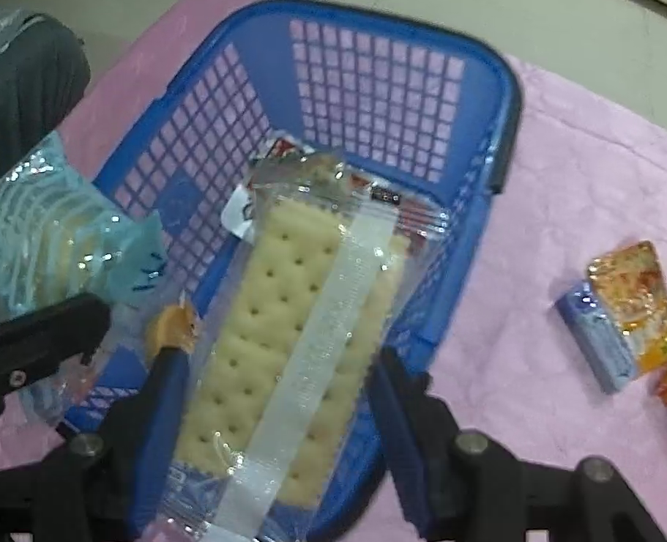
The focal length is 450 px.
What's the camera's distance to point (494, 428)? Report lengths in cm.
Answer:
25.9
How far is point (384, 113) away from point (209, 454)? Report lengths in cm.
Answer:
24.3
the depth at point (384, 113)? Report lengths in cm.
Answer:
28.5
What's the as-the-crow-flies distance from point (580, 194) to point (555, 358)? Report lengths in cm.
Answer:
13.3
